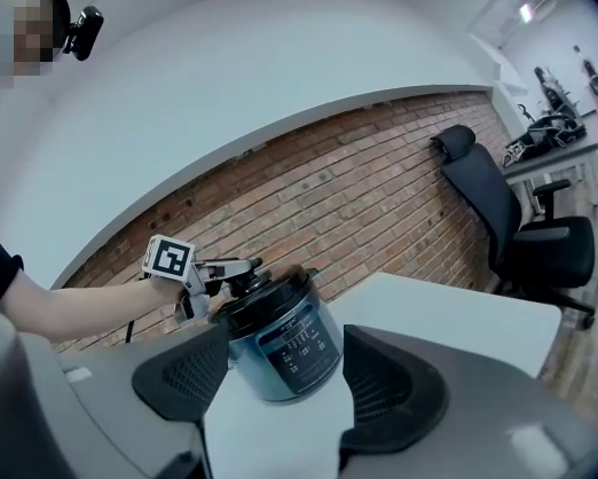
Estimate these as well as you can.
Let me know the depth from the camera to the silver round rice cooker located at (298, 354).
24.5cm

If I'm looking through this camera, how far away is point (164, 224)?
59.7cm

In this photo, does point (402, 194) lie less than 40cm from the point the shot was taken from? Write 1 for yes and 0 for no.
0

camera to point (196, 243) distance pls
61.1cm

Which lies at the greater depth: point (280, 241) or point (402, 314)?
point (280, 241)

